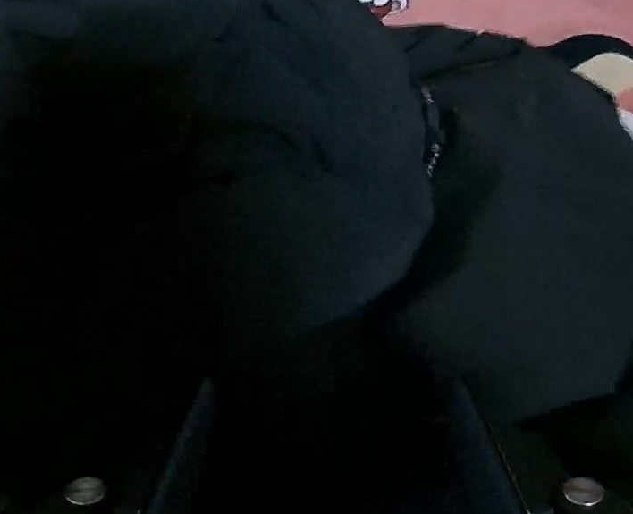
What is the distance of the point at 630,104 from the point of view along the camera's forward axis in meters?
0.326

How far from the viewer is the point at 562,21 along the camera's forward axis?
17.30 inches

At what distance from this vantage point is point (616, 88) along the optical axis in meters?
0.341

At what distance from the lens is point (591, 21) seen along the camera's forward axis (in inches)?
16.83

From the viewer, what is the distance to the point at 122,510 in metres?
0.074

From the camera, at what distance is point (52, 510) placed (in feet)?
0.233

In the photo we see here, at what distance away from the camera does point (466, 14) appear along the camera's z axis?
48.3 centimetres
